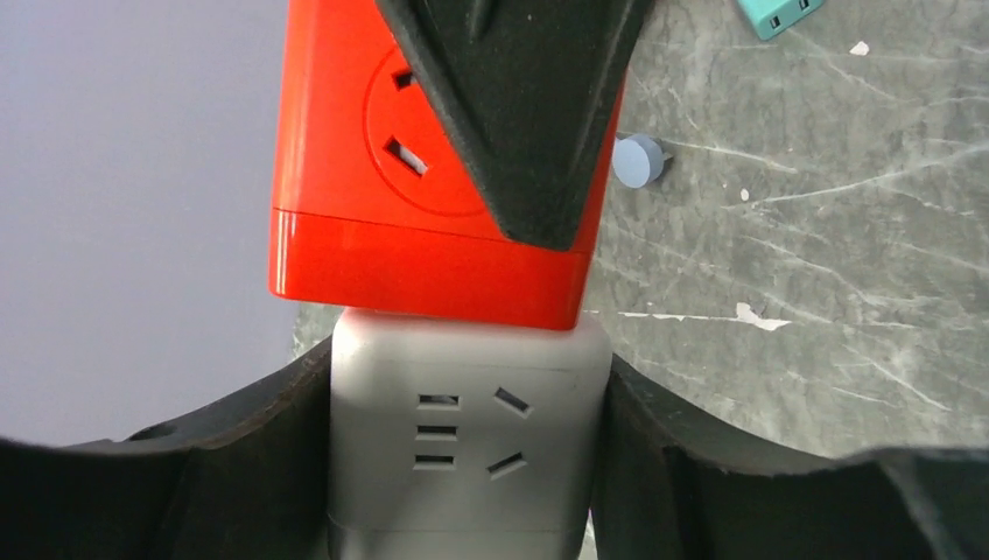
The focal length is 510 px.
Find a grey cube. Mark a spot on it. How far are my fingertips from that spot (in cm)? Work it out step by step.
Where the fingertips would meet: at (472, 342), depth ≈ 14.9 cm
Grey cube: at (467, 456), depth ≈ 10.3 cm
Forward = object depth − fingertip depth = 10.3 − 14.9 = -4.6 cm
Right of the fingertips ≈ 0.1 cm
Down from the fingertips ≈ 1.8 cm
Straight-line distance = √(forward² + right² + down²) = √((-4.6)² + 0.1² + 1.8²) = 4.9 cm
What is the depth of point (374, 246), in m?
0.090
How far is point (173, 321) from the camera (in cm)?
58.2
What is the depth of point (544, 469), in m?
0.105
